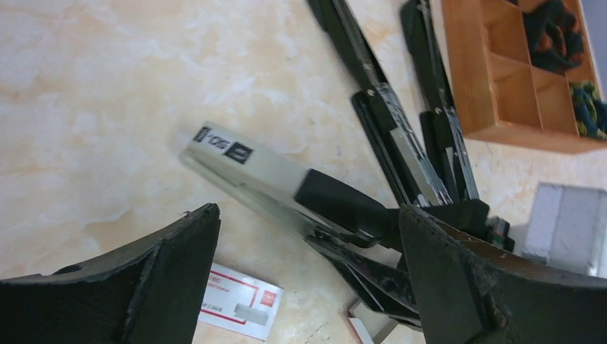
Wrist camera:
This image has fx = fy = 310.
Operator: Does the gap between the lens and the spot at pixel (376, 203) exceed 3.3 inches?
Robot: yes
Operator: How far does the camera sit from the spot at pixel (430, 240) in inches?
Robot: 4.4
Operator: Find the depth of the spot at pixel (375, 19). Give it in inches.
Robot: 13.8
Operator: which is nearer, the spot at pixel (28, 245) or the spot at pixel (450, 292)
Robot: spot at pixel (450, 292)
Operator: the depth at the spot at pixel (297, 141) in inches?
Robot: 10.9
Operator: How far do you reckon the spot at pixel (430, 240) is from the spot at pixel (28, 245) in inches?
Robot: 8.9
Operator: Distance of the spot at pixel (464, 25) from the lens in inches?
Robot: 14.7
